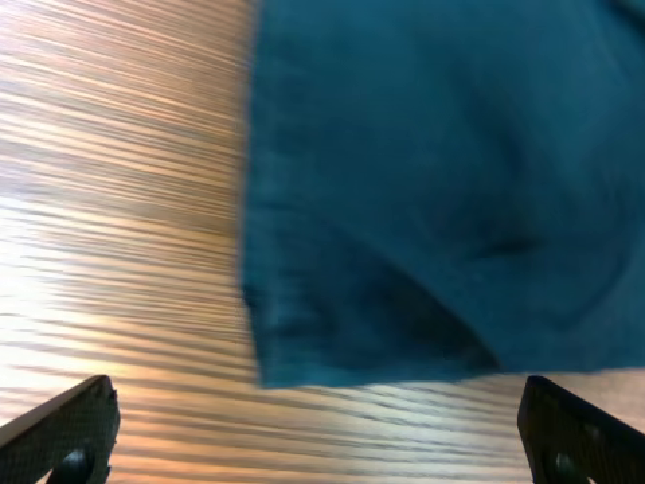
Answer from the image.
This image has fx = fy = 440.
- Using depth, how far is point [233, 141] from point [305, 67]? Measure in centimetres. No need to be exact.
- about 3 centimetres
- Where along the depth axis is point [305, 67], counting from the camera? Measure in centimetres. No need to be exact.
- about 12 centimetres
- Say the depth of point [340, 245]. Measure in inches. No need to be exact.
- about 6 inches
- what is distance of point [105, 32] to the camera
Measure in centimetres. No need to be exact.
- about 10 centimetres
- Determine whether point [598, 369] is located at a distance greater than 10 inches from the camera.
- no
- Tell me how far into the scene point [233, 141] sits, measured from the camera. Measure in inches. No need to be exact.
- about 5 inches
